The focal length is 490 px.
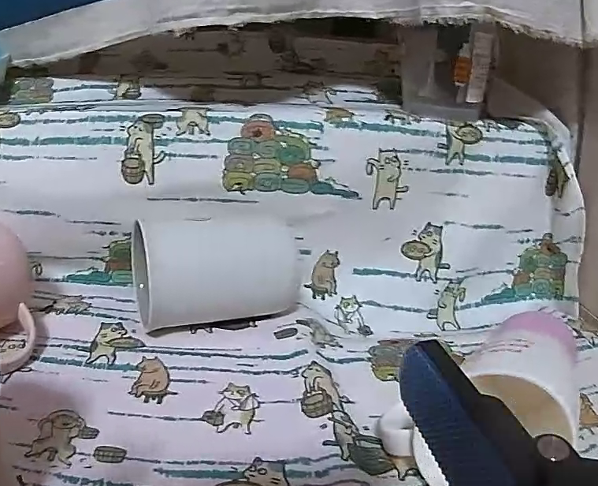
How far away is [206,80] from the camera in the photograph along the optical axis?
0.46m

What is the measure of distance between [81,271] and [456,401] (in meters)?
0.36

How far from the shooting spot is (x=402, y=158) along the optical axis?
39.0 centimetres

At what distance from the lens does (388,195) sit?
0.40 metres

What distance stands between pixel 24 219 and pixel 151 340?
0.15 m

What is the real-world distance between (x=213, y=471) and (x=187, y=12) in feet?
0.97

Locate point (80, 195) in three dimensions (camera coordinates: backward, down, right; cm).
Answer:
(-35.1, -3.6, -17.0)

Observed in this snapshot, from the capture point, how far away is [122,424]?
9.52 inches

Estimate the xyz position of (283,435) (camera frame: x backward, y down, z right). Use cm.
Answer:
(-24.8, 10.4, -0.5)

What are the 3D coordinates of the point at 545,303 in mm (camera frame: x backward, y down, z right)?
(-452, 65, 257)

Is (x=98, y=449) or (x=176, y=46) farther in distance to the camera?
(x=176, y=46)

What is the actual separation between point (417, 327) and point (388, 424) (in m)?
0.19

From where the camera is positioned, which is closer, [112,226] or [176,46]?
[112,226]

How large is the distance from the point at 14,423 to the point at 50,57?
0.34 metres

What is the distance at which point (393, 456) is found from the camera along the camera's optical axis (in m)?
0.24

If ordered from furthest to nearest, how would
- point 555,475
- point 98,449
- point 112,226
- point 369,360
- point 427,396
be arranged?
point 112,226, point 369,360, point 98,449, point 427,396, point 555,475

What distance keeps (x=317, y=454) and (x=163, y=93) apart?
34.2 centimetres

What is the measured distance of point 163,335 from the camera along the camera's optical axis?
331 millimetres

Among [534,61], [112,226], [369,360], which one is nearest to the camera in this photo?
[369,360]

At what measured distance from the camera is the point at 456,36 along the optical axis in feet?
1.16

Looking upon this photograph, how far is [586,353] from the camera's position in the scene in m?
0.34

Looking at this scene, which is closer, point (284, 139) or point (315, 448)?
point (315, 448)

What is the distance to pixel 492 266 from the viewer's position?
438mm
